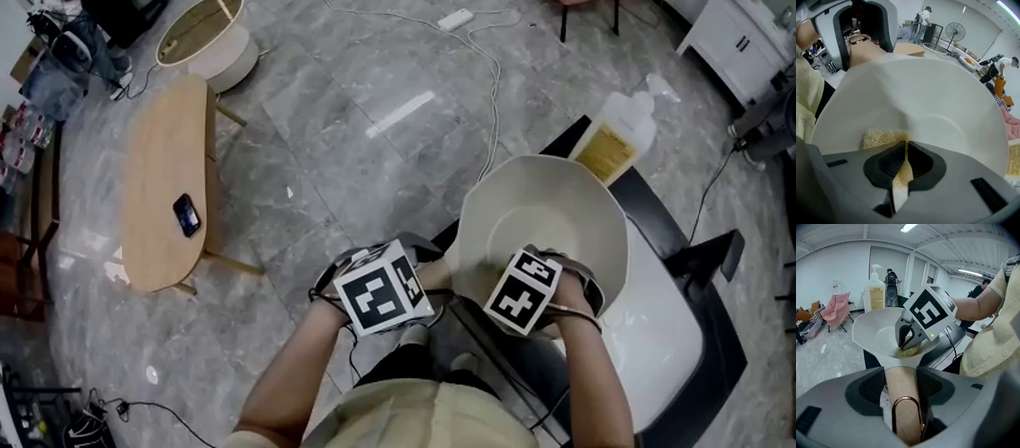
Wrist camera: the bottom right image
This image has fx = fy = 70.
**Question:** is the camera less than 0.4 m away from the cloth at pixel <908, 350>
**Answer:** yes

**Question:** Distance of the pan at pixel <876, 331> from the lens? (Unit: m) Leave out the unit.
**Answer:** 0.291

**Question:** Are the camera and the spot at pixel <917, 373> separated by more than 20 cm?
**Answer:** no

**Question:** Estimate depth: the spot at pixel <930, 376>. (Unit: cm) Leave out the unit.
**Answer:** 6.5

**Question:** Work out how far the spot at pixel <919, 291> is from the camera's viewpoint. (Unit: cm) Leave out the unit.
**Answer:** 9.2

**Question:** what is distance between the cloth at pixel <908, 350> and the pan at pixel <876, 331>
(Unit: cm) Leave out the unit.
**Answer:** 18.6

